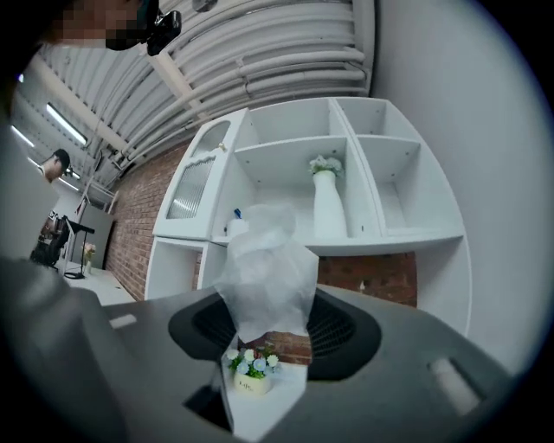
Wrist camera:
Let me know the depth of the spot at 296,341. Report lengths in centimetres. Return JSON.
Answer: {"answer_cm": 41.9}
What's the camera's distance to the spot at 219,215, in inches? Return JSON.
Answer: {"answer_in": 14.0}
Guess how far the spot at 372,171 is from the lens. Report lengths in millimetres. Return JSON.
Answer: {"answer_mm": 438}
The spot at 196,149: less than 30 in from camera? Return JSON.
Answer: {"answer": true}
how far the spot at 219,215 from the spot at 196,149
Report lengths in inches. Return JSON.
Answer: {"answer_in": 15.5}
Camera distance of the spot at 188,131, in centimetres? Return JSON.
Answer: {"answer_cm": 119.6}
